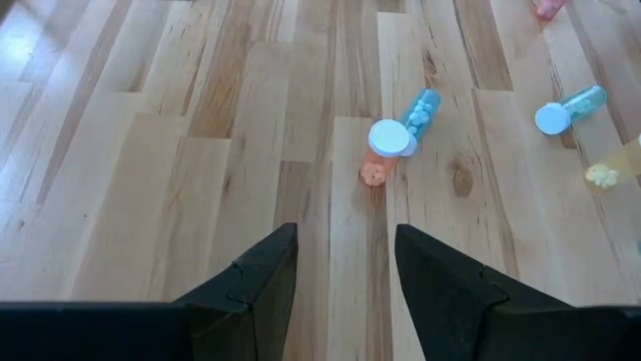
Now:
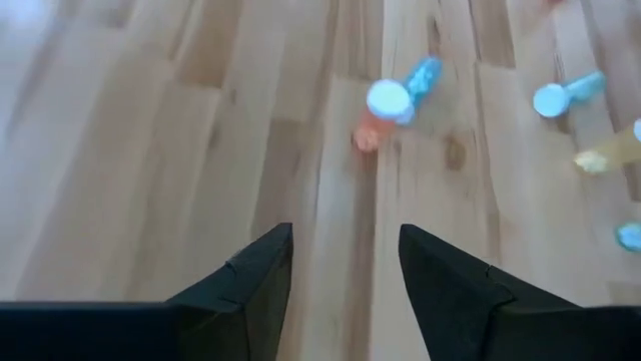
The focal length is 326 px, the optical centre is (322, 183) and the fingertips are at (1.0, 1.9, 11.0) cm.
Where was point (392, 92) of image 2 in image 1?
[392, 130]
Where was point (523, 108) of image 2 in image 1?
[525, 129]
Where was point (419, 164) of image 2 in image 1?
[426, 194]
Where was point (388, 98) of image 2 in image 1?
[389, 136]
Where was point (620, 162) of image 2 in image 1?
[632, 174]
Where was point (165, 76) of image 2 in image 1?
[179, 131]
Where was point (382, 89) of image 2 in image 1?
[382, 129]
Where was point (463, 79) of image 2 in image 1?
[462, 106]
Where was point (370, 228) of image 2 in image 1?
[384, 261]
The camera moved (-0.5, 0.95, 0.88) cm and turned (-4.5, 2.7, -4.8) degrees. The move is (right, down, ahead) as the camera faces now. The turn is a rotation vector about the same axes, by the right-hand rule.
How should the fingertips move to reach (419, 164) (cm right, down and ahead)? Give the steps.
Same point in image 1: (426, 194)
Lens distortion: small
With the camera's turn undone = (426, 194) rotated by (4.5, -2.7, 4.8) degrees = (409, 176)
Shift in y = 176 - 164 = 12 px
Pixels from centre = 176 - 183 = -7 px
Depth = (focal length * move down - pixels from centre * move ahead) / shift = (326 * 0.95 - (-7) * 0.88) / 12 = (309.7 - (-6.16)) / 12 = 315.86 / 12 = 26.3 cm
Right of the camera = (x - centre x) * depth / focal length = (419 - 322) * 26.3 / 326 = 7.8 cm
Down from the camera = (y - centre y) * depth / focal length = (164 - 183) * 26.3 / 326 = -1.5 cm
Offset = (right, down, depth) - fingertips = (7.8, -1.5, 26.3) - (1.0, 1.9, 11.0) = (6.8, -3.4, 15.3) cm
Would closing now pinch that exact spot? no
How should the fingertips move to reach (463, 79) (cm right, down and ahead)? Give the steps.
Same point in image 1: (462, 106)
Lens distortion: small
With the camera's turn undone = (462, 106) rotated by (4.5, -2.7, 4.8) degrees = (454, 92)
Shift in y = 92 - 79 = 13 px
Pixels from centre = 92 - 183 = -91 px
Depth = (focal length * move down - pixels from centre * move ahead) / shift = (326 * 0.95 - (-91) * 0.88) / 13 = (309.7 - (-80.08)) / 13 = 389.78 / 13 = 30.0 cm
Right of the camera = (x - centre x) * depth / focal length = (463 - 322) * 30.0 / 326 = 13.0 cm
Down from the camera = (y - centre y) * depth / focal length = (79 - 183) * 30.0 / 326 = -9.6 cm
Offset = (right, down, depth) - fingertips = (13.0, -9.6, 30.0) - (1.0, 1.9, 11.0) = (12.0, -11.5, 19.0) cm
Would closing now pinch that exact spot? no
